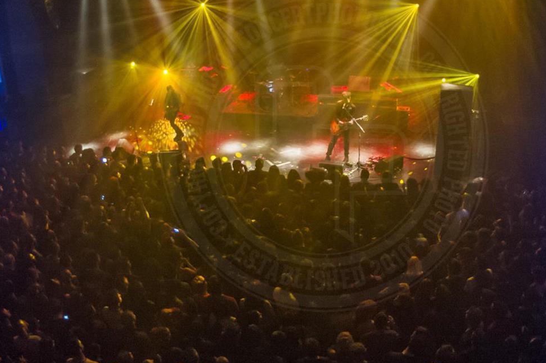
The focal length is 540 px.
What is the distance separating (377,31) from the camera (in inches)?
722

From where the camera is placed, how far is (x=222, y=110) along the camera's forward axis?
639 inches

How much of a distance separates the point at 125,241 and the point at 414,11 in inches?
562

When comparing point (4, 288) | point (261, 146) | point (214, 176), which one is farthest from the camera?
point (261, 146)

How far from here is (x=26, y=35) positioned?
14582 mm

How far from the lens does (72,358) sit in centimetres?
451

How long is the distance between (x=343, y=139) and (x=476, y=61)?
569 centimetres

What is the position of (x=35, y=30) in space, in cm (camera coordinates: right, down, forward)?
(-629, -405, 1478)

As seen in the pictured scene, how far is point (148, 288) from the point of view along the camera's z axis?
5.46 meters

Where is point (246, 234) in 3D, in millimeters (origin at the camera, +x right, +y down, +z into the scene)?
(-297, 616, 6535)

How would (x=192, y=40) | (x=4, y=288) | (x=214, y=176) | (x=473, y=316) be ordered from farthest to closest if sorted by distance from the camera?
(x=192, y=40) → (x=214, y=176) → (x=4, y=288) → (x=473, y=316)

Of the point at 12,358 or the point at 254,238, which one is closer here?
the point at 12,358

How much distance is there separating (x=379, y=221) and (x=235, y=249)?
1822mm

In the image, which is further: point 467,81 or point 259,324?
point 467,81

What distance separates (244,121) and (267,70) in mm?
4598

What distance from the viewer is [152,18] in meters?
18.9

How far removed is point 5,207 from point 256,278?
3.74m

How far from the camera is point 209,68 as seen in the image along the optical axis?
63.2ft

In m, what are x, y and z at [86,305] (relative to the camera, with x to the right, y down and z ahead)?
(-1.74, 1.16, 5.35)

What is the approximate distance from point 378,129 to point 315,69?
557 cm

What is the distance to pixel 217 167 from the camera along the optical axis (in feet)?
24.5

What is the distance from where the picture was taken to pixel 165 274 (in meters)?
5.66

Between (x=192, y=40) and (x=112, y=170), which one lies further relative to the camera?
(x=192, y=40)
